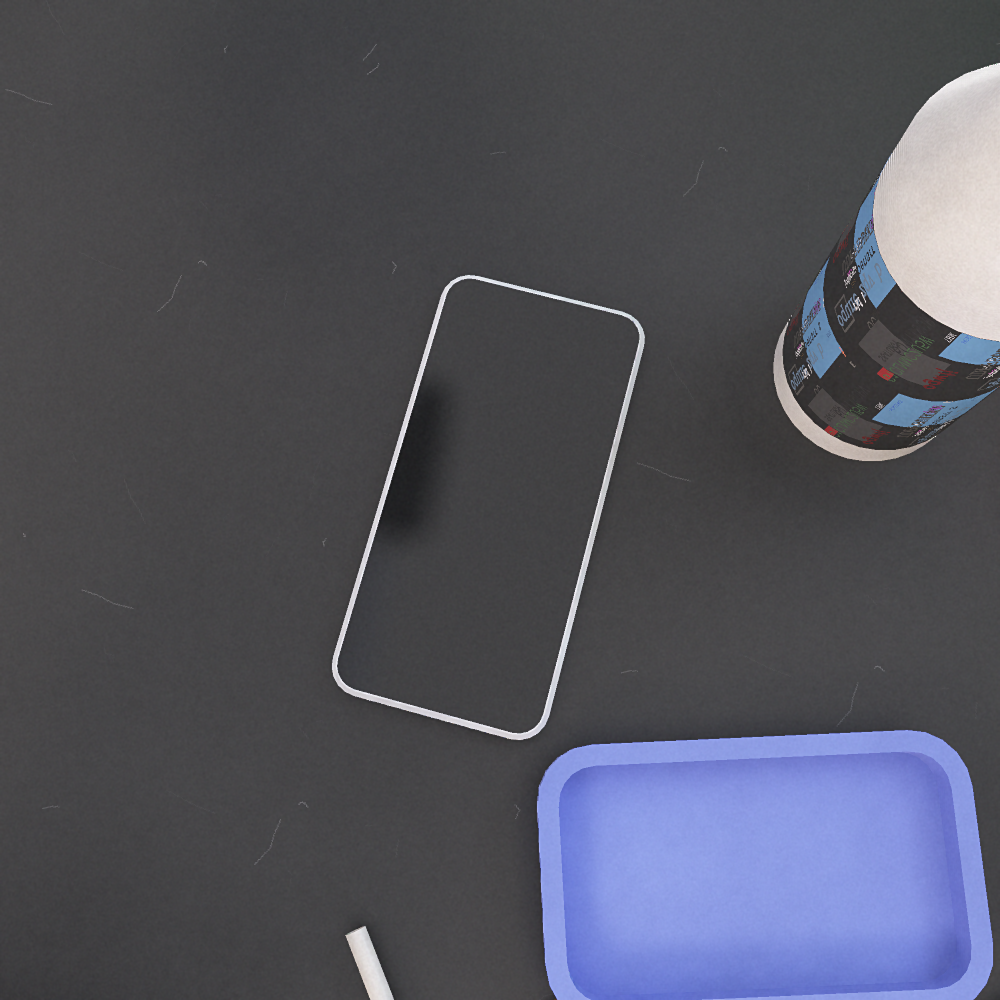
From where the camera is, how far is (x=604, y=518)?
0.40 m

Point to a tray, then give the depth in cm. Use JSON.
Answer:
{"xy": [763, 870], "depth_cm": 36.9}

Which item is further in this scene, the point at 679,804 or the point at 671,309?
the point at 671,309

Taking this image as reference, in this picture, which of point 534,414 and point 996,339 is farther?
point 534,414

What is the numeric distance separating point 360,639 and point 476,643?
0.126 feet

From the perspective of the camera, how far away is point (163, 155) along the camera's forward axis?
1.419 feet

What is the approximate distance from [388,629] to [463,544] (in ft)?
0.12

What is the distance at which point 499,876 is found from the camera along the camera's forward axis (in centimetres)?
37.5

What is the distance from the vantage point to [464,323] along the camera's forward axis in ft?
1.34

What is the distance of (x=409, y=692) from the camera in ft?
1.25

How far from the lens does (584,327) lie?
407 mm

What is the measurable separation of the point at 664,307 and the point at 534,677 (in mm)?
141

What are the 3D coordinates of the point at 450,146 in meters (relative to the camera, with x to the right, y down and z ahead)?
(-0.018, -0.132, 0.432)

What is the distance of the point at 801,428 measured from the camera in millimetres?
403

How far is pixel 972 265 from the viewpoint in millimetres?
266

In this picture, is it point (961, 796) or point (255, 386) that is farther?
point (255, 386)

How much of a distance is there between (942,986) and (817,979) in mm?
37

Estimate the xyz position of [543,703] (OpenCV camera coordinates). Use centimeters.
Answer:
(1.4, 6.6, 37.8)
